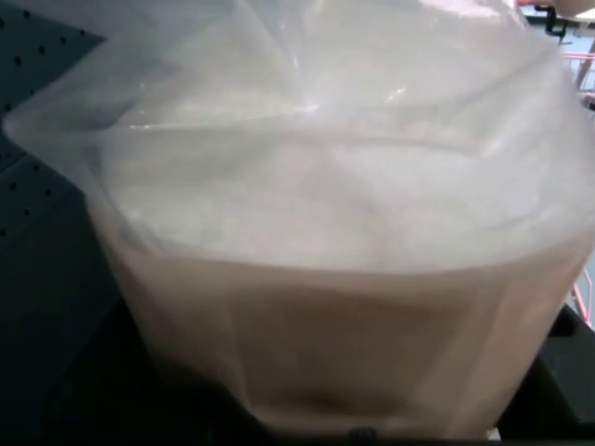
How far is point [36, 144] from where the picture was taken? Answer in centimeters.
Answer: ~33.7 centimeters
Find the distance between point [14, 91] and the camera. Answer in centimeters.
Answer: ~32.7 centimeters
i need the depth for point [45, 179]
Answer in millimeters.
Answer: ~359 millimeters
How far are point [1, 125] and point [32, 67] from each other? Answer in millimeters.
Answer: ~60 millimeters
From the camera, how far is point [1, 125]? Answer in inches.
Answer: ~12.5 inches
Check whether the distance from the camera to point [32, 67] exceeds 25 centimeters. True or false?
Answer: True
